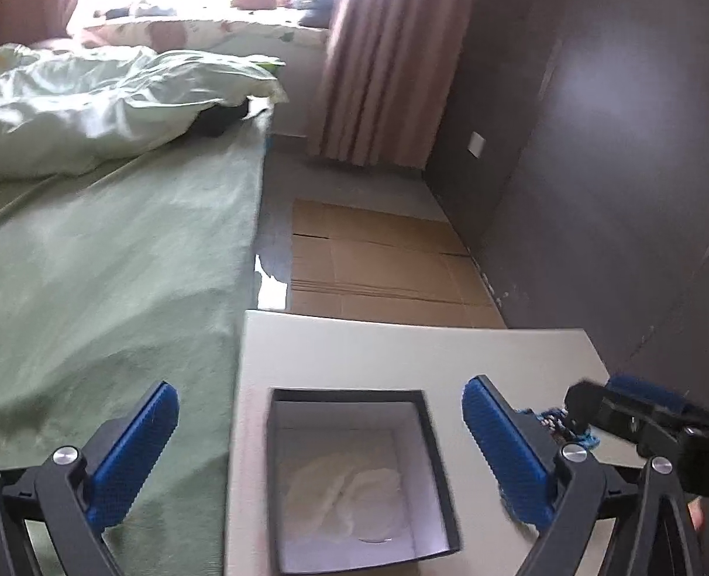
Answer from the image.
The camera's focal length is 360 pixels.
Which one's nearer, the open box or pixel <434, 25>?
The open box
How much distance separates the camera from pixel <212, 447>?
0.226 m
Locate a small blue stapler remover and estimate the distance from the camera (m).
Not found
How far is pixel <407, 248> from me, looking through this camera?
1.304 m
